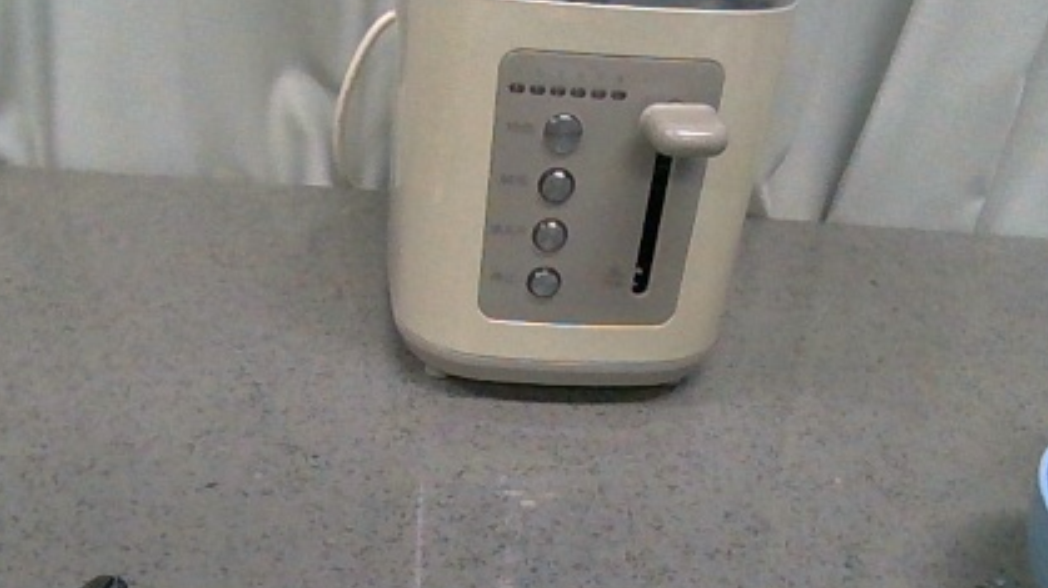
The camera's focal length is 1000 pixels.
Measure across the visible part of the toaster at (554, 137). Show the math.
True span ≈ 15.1 cm
Edges: (394, 130), (759, 148)
Span in pixels = sqrt((759 - 394)^2 + (148 - 130)^2) = 365 px
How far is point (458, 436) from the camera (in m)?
0.441
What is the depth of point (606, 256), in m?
0.419
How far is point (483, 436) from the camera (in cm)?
44.2
